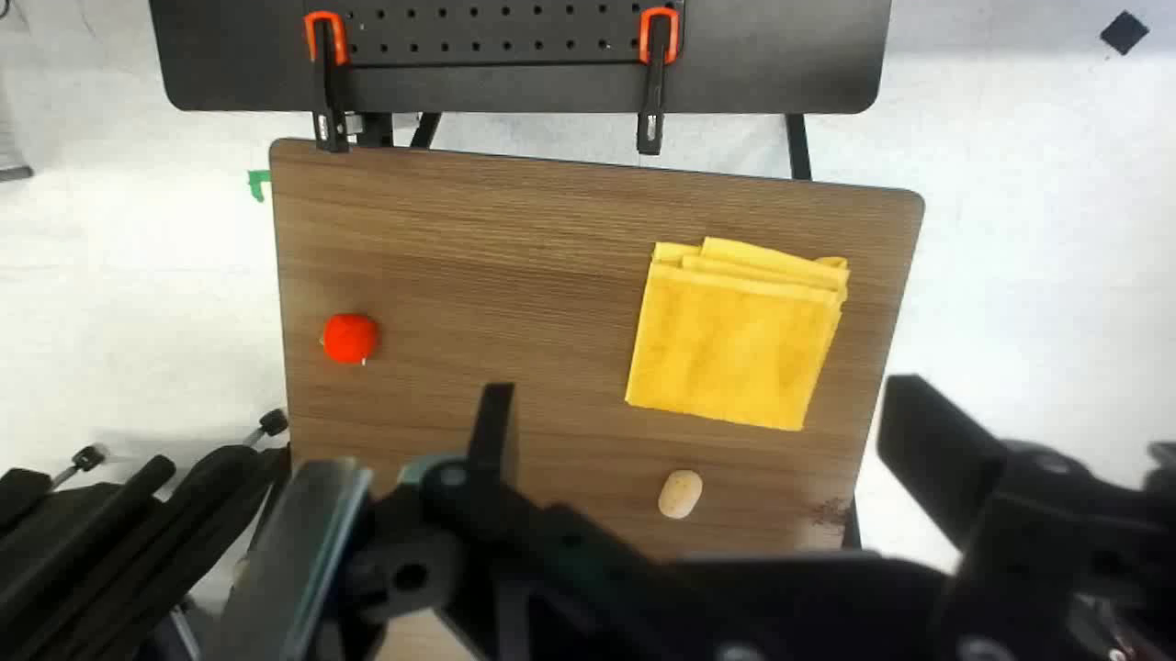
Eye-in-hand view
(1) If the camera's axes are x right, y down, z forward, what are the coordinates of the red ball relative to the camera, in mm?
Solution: [-243, 7, 686]
